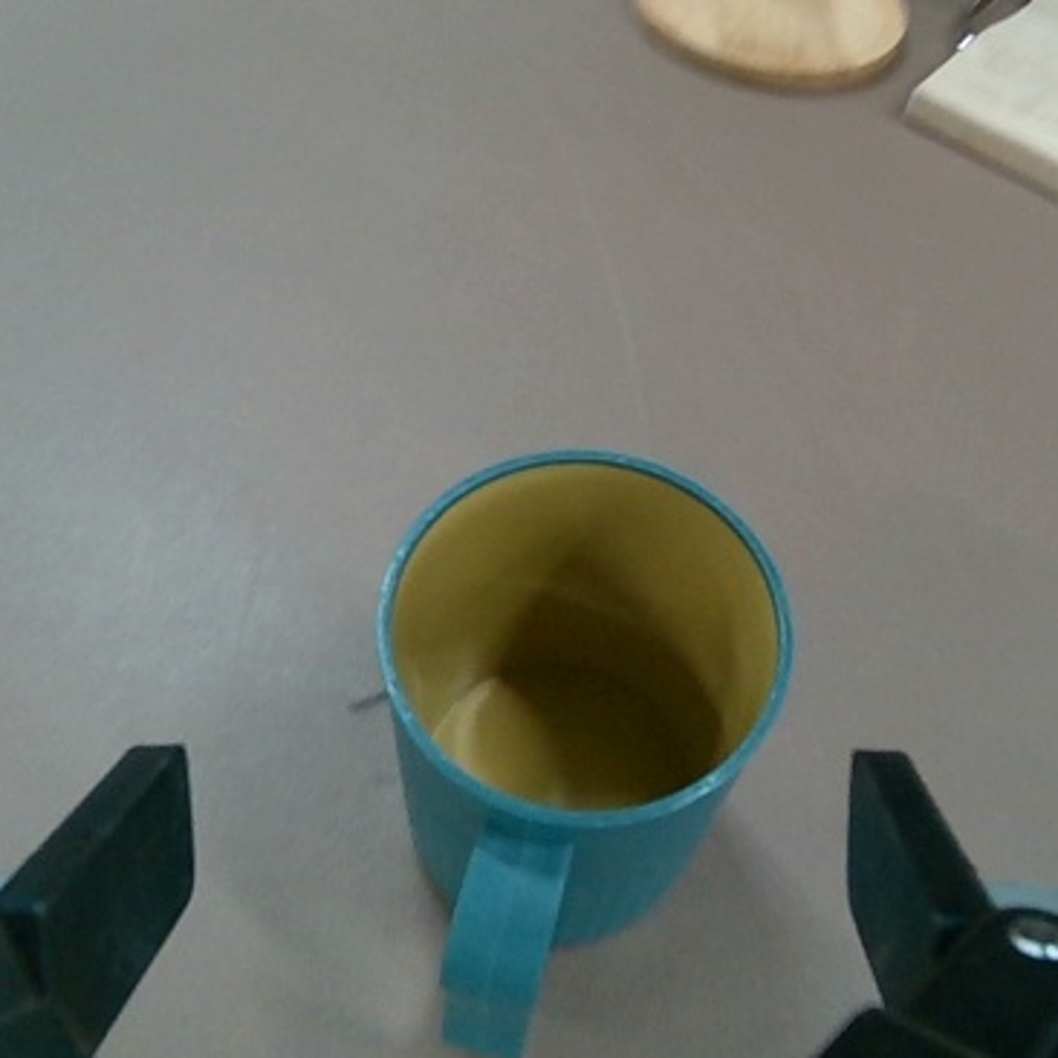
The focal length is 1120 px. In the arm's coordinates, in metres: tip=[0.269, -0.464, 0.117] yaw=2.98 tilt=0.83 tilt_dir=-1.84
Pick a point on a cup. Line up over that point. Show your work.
Cup: pixel (585, 680)
Going straight down, the gripper lands at: (508, 909)
Error right in the image: about 0.022 m
Error up in the image: about 0.087 m
Image right, in the arm's axes = (cos(yaw), sin(yaw)) = (cos(2.98), sin(2.98)) = (-0.987, 0.161)
Image up, in the arm's axes = (-sin(yaw), cos(yaw)) = (-0.161, -0.987)
Move = error right * image right + error up * image up = 0.022 * (-0.987, 0.161) + 0.087 * (-0.161, -0.987) = (-0.036, -0.082) m
New position = tip + move = (0.269, -0.464) + (-0.036, -0.082) = (0.233, -0.546) m
Distance to move = sqrt((-0.036)^2 + (-0.082)^2) = 0.090 m
Lined up before the move (within 0.02 m)? 0.090 >= 0.02, so no
